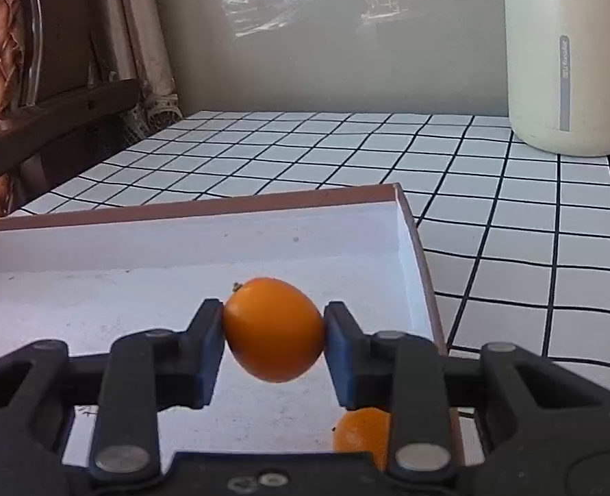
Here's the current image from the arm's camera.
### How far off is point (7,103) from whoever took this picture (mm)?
580

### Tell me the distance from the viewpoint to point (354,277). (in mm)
289

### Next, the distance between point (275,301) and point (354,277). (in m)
0.164

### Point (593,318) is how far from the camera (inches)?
9.1

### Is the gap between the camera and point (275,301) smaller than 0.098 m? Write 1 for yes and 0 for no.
0

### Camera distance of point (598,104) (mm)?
361

